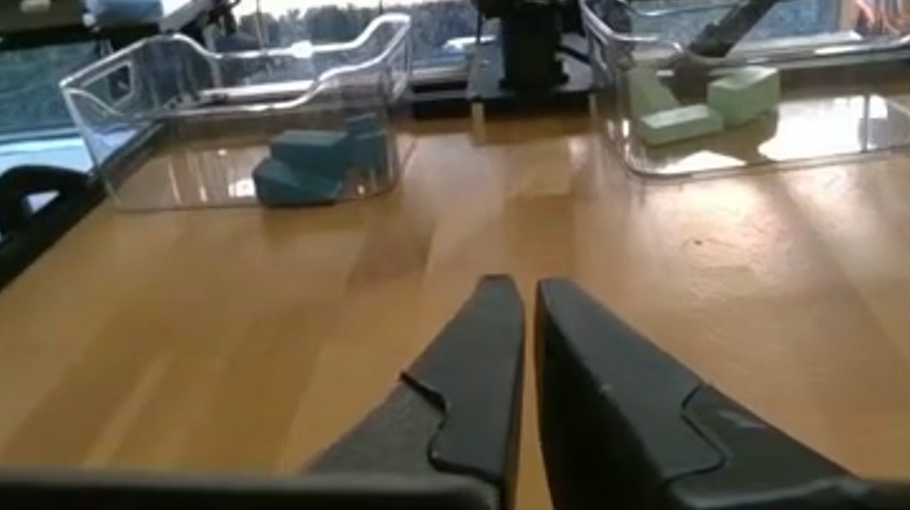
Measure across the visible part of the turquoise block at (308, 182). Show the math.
Actual span ≈ 6.5 cm
Opposite edges: (255, 182), (340, 182)
Apparent span = 340 - 255 = 85 px
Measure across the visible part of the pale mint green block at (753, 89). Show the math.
Actual span ≈ 5.4 cm
Opposite edges: (714, 109), (777, 78)
Apparent span = √((777 - 714)² + (109 - 78)²) = 70 px
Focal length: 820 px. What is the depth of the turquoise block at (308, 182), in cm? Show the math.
Distance from the camera = focal length · actual span / apparent span = 820 · 6.5 / 85 = 62.7 cm
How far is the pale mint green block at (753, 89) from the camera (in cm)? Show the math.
Distance from the camera = focal length · actual span / apparent span = 820 · 5.4 / 70 = 63.3 cm
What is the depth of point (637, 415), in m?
0.067
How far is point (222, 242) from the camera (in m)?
0.565
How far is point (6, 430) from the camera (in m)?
0.391
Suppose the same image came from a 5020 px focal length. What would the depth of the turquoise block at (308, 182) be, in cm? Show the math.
Distance from the camera = focal length · actual span / apparent span = 5020 · 6.5 / 85 = 383.9 cm
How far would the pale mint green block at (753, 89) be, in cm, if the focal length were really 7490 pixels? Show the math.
Distance from the camera = focal length · actual span / apparent span = 7490 · 5.4 / 70 = 577.8 cm
